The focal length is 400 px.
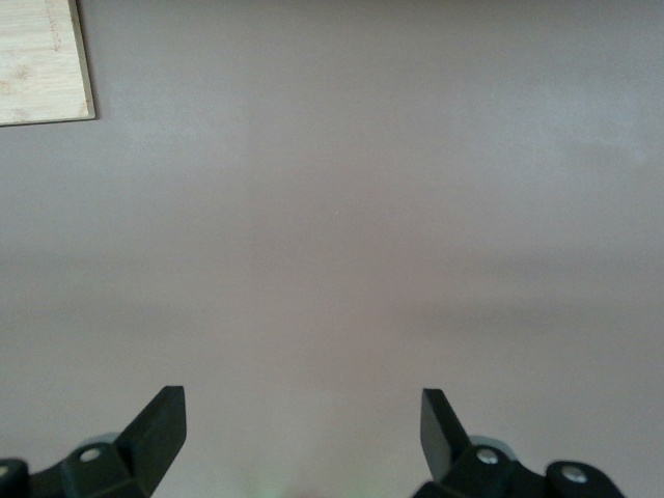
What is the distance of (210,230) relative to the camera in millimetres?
599

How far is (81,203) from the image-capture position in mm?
596

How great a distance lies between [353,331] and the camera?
625 millimetres

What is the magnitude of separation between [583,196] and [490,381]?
1.026ft

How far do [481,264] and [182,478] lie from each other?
62.0 cm

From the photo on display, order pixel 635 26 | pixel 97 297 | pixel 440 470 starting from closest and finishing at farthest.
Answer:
pixel 440 470
pixel 635 26
pixel 97 297

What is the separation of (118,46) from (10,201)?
0.285m

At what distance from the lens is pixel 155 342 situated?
0.639 meters

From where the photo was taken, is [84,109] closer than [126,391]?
Yes

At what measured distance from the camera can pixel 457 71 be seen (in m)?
0.545

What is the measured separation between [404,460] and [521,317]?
306mm

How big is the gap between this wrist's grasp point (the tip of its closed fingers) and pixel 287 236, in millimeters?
445

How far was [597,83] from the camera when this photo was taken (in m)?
0.543

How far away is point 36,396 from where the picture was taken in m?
0.663

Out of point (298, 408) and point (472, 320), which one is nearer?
point (472, 320)

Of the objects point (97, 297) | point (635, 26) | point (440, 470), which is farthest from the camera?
point (97, 297)

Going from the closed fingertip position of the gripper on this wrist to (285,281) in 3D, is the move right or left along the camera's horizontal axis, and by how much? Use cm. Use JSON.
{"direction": "left", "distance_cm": 6.3}

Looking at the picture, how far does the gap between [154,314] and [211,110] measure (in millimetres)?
325

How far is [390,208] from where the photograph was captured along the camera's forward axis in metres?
0.585

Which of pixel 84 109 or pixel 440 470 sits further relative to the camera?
pixel 84 109

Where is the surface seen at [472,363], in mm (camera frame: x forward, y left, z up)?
(630, -217, -178)

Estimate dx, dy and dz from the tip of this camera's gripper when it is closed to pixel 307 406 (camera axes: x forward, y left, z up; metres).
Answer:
(0.490, 0.033, -0.194)

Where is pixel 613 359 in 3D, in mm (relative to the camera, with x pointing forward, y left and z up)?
(621, -436, -170)

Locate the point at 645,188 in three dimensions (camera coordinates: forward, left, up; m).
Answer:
(0.569, -0.445, 0.089)

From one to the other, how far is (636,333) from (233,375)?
0.632 meters

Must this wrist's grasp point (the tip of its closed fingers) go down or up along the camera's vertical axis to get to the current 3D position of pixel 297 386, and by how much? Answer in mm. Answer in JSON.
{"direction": "down", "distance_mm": 160}

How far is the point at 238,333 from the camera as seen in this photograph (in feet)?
2.071
